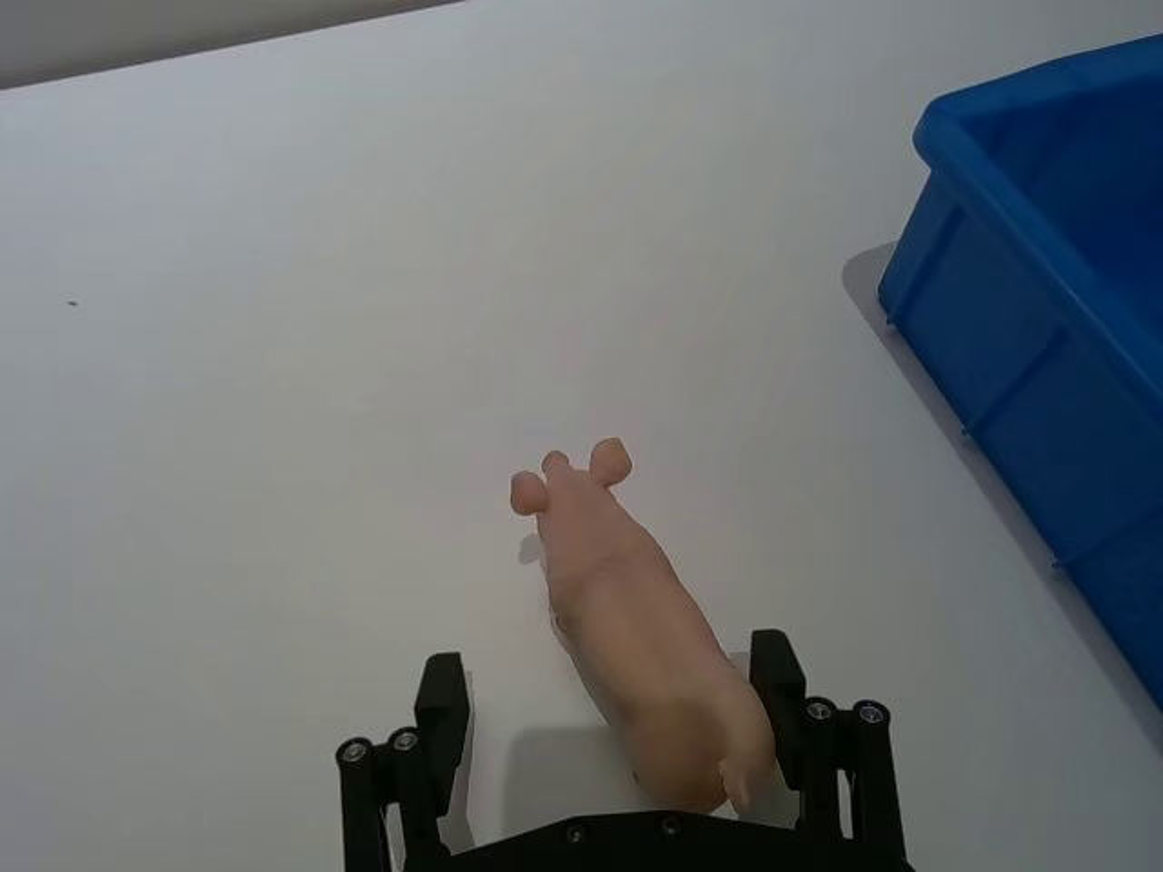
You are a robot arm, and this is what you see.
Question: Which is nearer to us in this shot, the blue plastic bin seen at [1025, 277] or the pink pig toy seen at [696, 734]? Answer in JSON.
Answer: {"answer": "pink pig toy"}

